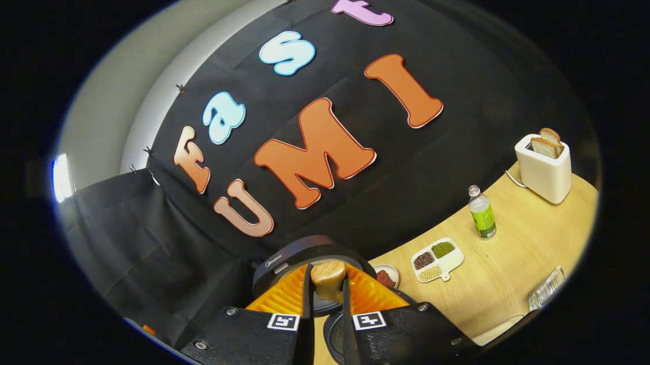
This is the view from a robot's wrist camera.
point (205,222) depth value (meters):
0.91
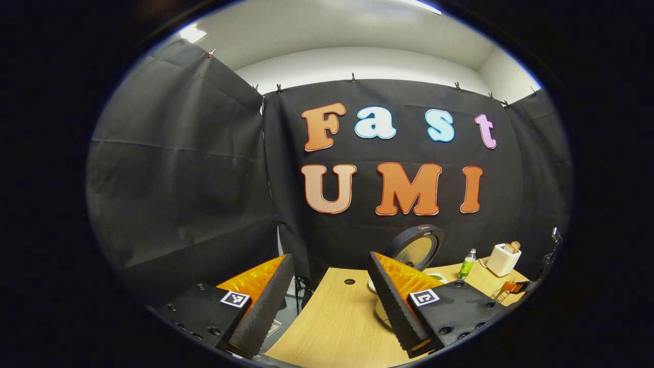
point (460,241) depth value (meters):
0.70
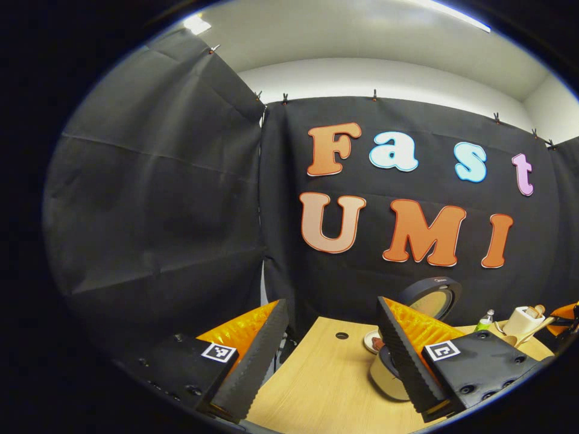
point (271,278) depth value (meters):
1.07
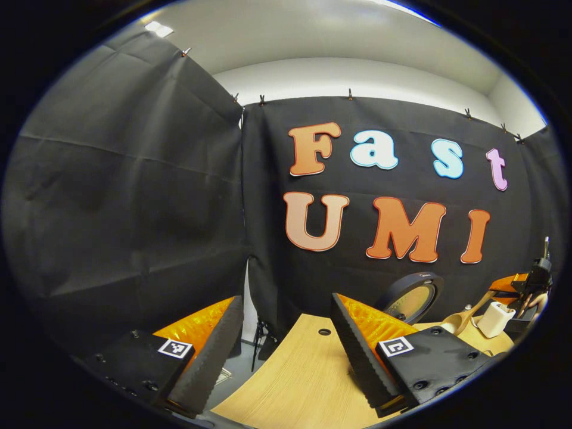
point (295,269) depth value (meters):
1.00
